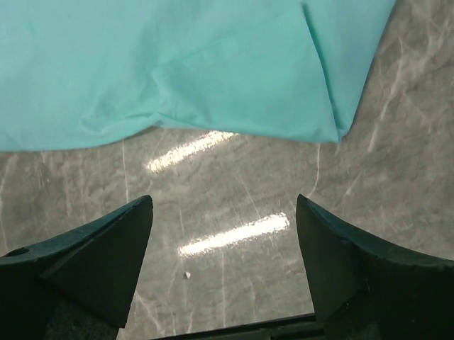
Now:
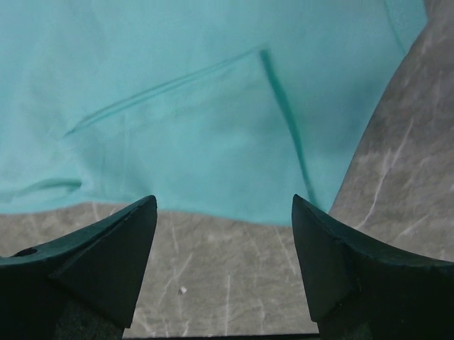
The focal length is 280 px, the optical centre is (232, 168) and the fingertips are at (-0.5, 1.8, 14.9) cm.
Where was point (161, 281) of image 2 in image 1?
[170, 267]
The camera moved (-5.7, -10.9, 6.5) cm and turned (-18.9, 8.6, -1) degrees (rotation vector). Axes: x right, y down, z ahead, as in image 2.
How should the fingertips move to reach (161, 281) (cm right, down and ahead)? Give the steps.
Same point in image 1: (170, 267)
Lens distortion: small
Without the rotation = (170, 267) rotated by (18.9, -8.6, 1) degrees = (128, 171)
Shift in y = 171 - 281 = -110 px
Pixels from centre = 171 - 168 = 3 px
Depth = (focal length · move down - pixels from centre · move ahead) / shift = (280 · (-10.9) - 3 · 6.5) / (-110) = (-3052 - 19.5) / (-110) = -3071.5 / (-110) = 27.9 cm
Right of the camera ≈ -7.2 cm
Down from the camera ≈ 11.4 cm
Offset = (right, down, depth) - fingertips = (-7.2, 11.4, 27.9) - (-0.5, 1.8, 14.9) = (-6.7, 9.6, 13.0) cm
Is that point where the fingertips would close? no
